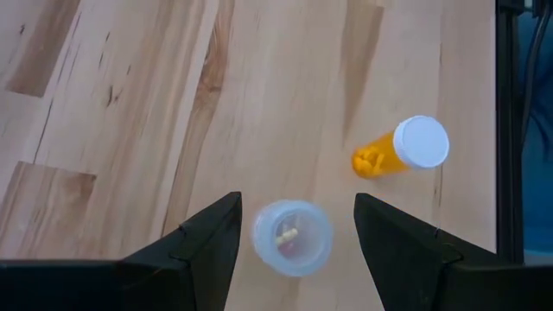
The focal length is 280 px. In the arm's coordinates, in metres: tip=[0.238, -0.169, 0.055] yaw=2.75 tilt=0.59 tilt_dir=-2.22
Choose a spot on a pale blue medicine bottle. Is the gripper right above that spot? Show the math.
Pale blue medicine bottle: at (292, 238)
Going straight down, the gripper lands at: (276, 212)
Offset right in the image ≈ 0.012 m
Offset up in the image ≈ -0.016 m
Image right, in the arm's axes = (cos(yaw), sin(yaw)) = (cos(2.75), sin(2.75)) = (-0.924, 0.382)
Image up, in the arm's axes = (-sin(yaw), cos(yaw)) = (-0.382, -0.924)
Move = offset right × image right + offset up × image up = 0.012 × (-0.924, 0.382) + (-0.016) × (-0.382, -0.924) = (-0.005, 0.019) m
New position = tip + move = (0.238, -0.169) + (-0.005, 0.019) = (0.233, -0.150) m
Length of the move = √((-0.005)² + 0.019²) = 0.01965 m
Lined up (within 0.02 m)? 0.01965 < 0.02, so yes
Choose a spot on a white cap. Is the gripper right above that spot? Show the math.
White cap: at (402, 151)
Going straight down, the gripper lands at: (276, 212)
Offset right in the image ≈ 0.054 m
Offset up in the image ≈ 0.028 m
Image right, in the arm's axes = (cos(yaw), sin(yaw)) = (cos(2.75), sin(2.75)) = (-0.924, 0.382)
Image up, in the arm's axes = (-sin(yaw), cos(yaw)) = (-0.382, -0.924)
Move = offset right × image right + offset up × image up = 0.054 × (-0.924, 0.382) + 0.028 × (-0.382, -0.924) = (-0.061, -0.005) m
New position = tip + move = (0.238, -0.169) + (-0.061, -0.005) = (0.177, -0.174) m
Length of the move = √((-0.061)² + (-0.005)²) = 0.061 m
Lined up (within 0.02 m)? 0.061 ≥ 0.02, so no
